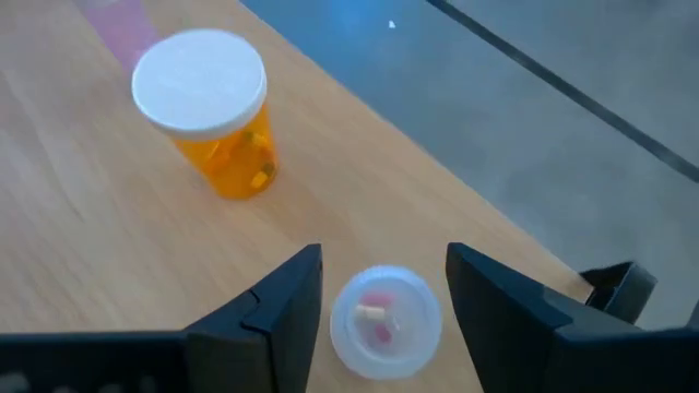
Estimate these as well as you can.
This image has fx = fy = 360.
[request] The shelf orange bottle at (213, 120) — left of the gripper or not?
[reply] Yes
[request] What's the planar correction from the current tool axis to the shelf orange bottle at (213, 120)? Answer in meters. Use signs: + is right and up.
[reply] -0.058, 0.038
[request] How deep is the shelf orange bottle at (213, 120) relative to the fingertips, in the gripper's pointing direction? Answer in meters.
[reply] 0.023
